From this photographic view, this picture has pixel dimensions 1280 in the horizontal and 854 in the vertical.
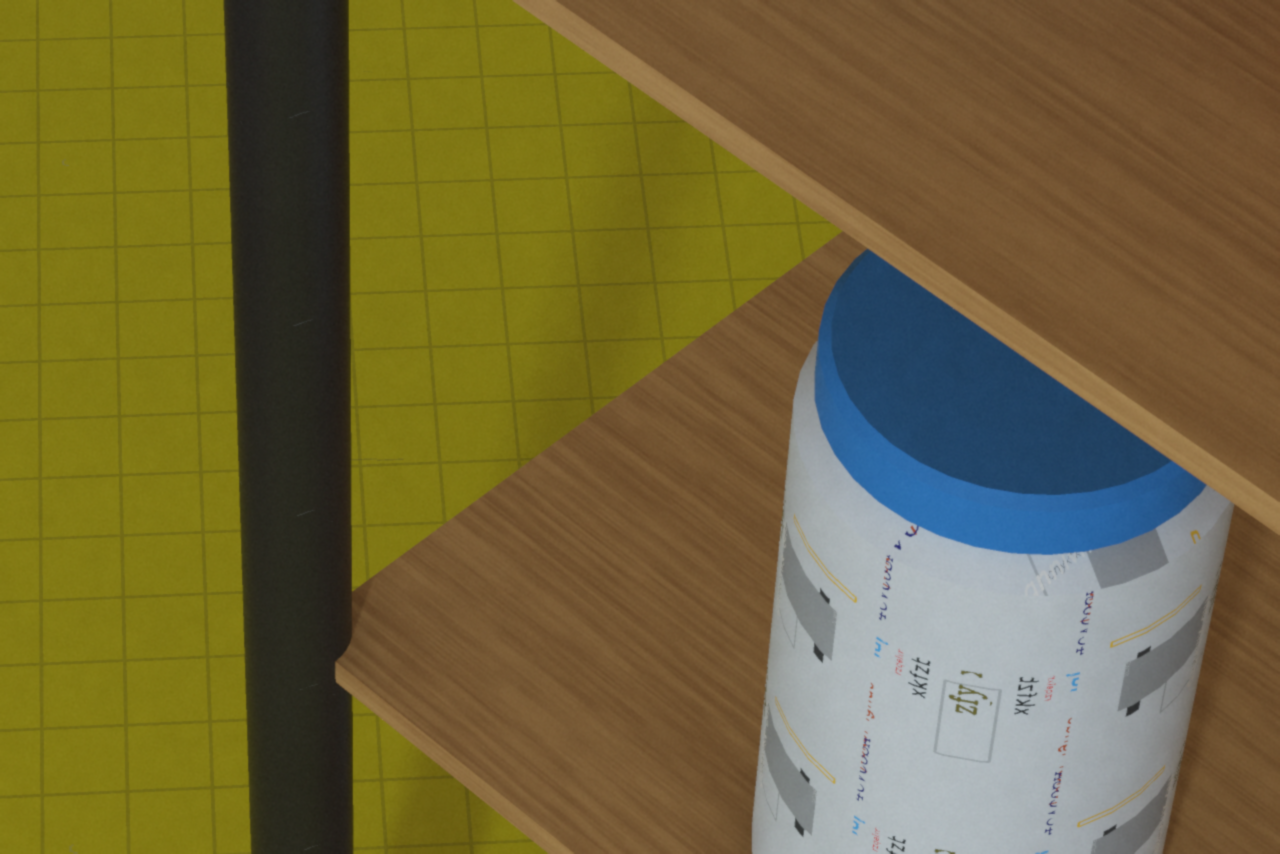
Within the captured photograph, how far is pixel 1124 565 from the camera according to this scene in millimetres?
796

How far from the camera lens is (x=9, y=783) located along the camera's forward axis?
3.923ft

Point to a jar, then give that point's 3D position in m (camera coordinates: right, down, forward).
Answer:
(973,600), at (0.057, 0.029, 0.796)

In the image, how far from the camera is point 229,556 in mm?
1250

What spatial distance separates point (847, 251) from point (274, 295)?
20.1 centimetres

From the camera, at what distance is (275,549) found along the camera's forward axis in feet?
2.99

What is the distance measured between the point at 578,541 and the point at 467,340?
0.35m

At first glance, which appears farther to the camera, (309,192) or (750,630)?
(750,630)

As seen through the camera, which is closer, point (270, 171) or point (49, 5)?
point (270, 171)

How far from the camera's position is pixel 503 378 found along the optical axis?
4.257 ft

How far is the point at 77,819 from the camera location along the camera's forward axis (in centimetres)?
118.9

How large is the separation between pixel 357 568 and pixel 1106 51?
1.722ft

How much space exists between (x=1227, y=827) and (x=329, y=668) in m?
0.18

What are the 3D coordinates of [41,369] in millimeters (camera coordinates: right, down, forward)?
(-165, -16, 1292)

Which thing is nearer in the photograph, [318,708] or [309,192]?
[309,192]

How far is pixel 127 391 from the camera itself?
4.226 feet

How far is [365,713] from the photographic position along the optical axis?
1.22 meters

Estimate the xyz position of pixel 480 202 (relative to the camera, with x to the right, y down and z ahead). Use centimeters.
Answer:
(-4.6, -6.4, 134.3)
